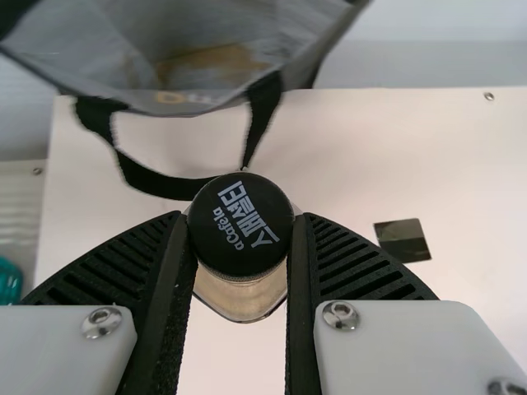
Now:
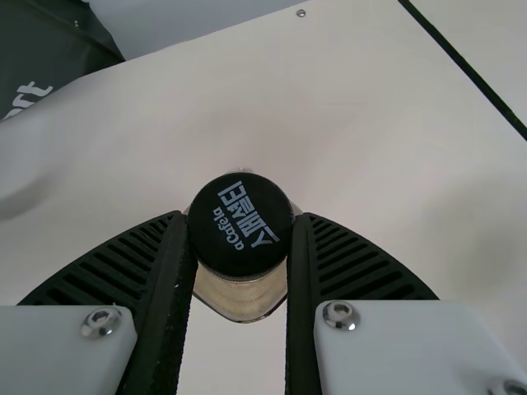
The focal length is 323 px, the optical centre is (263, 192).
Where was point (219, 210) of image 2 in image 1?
moved
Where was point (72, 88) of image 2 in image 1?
[285, 97]
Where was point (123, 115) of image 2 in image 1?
[321, 134]
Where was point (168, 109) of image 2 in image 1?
[359, 141]
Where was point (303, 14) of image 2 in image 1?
[491, 98]
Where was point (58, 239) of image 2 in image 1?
hidden
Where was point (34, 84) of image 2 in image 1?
hidden
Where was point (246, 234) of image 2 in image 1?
moved
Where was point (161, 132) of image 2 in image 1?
[350, 159]
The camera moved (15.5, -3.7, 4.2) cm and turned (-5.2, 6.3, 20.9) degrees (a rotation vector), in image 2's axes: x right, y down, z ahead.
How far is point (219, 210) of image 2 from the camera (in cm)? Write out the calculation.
Match in image 1: it moved, so can't triangulate
Depth ≈ 11.9 cm
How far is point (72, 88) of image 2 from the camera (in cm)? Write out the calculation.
Match in image 1: (285, 97)
Lens distortion: small
Without the rotation = (285, 97) rotated by (5.2, -6.3, -20.9) degrees = (208, 69)
Disparity in x = 208 - 72 = 136 px
Pixels from centre = 208 - 263 = -55 px
Depth = (focal length * move right - pixels from centre * move ahead) / disparity = (323 * 15.5 - (-55) * 4.2) / 136 = (5006.5 - (-231)) / 136 = 5237.5 / 136 = 38.5 cm
